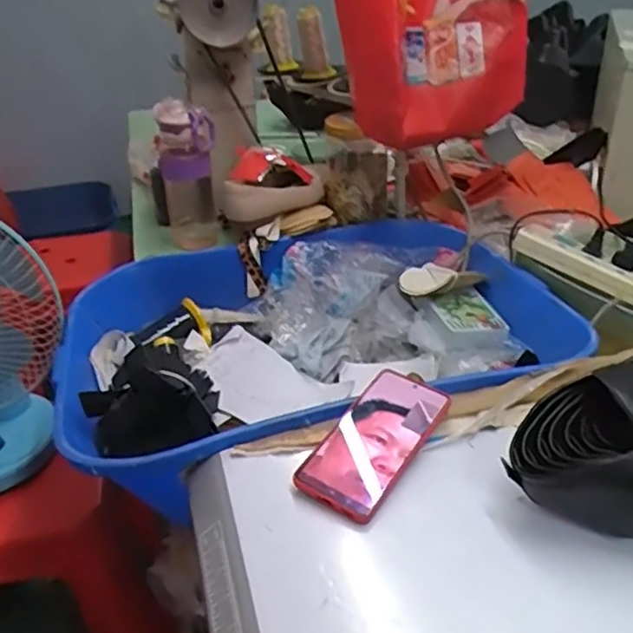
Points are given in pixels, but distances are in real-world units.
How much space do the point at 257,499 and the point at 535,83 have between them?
4.525 feet

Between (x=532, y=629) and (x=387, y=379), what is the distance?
0.889ft

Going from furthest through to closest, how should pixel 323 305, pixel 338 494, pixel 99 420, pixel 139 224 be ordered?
1. pixel 139 224
2. pixel 323 305
3. pixel 99 420
4. pixel 338 494

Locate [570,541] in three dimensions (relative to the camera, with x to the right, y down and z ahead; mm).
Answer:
(206, 183, 536)

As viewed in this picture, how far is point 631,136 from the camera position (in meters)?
1.132

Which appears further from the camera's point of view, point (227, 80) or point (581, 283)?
point (227, 80)

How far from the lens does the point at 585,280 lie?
0.906 meters

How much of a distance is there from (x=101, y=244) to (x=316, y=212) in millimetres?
863

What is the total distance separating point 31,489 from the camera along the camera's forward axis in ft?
3.196

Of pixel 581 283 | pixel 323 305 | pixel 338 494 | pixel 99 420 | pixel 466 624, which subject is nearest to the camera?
pixel 466 624

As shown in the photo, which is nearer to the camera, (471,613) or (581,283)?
(471,613)

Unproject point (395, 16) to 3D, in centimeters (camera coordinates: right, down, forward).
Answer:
(10.6, -40.0, 87.8)

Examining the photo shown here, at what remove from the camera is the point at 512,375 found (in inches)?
27.60

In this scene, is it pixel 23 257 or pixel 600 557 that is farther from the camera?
pixel 23 257

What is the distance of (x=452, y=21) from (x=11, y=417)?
898 millimetres

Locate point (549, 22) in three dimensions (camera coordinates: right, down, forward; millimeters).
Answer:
(798, -1009, 2262)

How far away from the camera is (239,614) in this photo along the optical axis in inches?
19.25

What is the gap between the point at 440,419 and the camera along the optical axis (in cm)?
63.8

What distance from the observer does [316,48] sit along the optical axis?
1.191 metres

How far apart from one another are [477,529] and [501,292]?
0.467m

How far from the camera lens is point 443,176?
3.795 ft

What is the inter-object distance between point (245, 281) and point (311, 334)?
0.161 m

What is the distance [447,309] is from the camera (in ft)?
3.089
